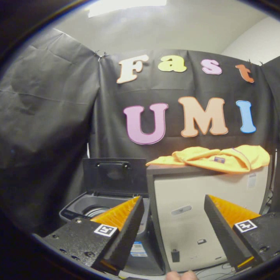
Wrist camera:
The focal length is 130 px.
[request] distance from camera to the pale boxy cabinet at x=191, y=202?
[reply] 25.3 cm
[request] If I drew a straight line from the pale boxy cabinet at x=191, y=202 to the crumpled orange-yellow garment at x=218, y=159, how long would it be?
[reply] 13.9 cm
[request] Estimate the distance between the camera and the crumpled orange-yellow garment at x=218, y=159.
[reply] 25.1 cm
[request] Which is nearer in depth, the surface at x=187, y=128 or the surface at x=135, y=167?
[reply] the surface at x=135, y=167
